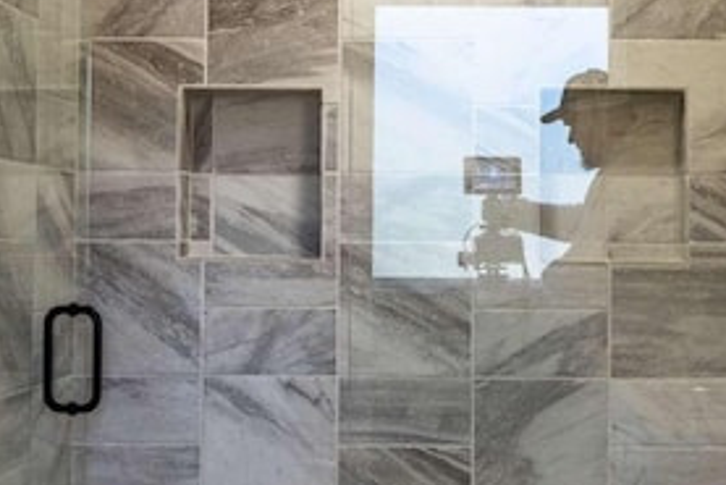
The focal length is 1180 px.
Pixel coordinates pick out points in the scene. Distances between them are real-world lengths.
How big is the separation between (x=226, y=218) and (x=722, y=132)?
126cm

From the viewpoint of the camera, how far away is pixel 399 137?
2.90 meters

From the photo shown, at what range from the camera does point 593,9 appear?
2848 millimetres

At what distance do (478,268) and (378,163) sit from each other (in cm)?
36

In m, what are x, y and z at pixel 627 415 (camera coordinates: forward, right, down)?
(2.83, 0.64, 0.42)

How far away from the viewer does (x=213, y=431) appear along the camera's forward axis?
3.06 m

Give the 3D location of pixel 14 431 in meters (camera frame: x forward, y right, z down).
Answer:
(2.76, -0.78, 0.42)

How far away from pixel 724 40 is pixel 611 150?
382 millimetres

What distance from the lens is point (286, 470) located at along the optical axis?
3.02m

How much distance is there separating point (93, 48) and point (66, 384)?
85cm

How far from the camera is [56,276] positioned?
295 cm

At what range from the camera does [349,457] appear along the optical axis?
2969 millimetres

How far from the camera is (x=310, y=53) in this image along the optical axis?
118 inches

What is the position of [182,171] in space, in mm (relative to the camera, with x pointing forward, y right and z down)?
(3079, -461, -184)

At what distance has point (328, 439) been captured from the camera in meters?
2.98

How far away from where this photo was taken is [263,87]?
9.91 ft

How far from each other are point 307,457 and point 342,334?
1.04ft

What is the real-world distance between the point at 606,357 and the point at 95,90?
1458mm
